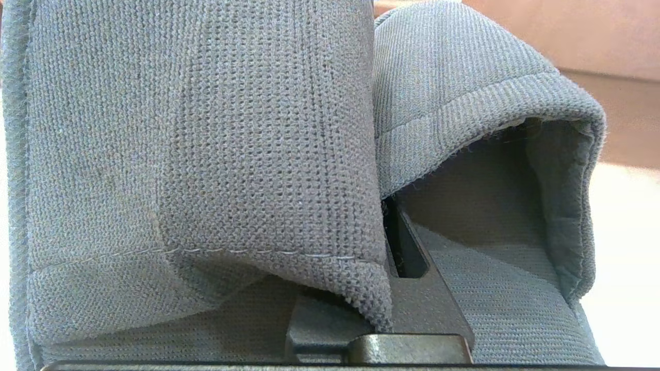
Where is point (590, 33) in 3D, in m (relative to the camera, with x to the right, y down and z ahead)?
(0.794, -0.469, 1.014)

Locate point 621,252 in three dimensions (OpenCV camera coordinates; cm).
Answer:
(68.1, 15.7, 77.7)

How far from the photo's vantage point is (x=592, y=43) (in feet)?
3.402

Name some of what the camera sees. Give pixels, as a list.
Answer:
- grey knit fabric slippers [205, 154]

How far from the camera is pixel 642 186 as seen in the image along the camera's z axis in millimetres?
876

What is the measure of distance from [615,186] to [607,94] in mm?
373

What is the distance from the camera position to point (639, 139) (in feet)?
3.157

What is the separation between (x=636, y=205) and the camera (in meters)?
0.845

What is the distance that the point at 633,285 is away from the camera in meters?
0.739

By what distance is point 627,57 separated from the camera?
106.3cm

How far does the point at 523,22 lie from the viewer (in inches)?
39.88

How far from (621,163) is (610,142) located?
0.070 meters

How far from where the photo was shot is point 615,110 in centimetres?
101.8
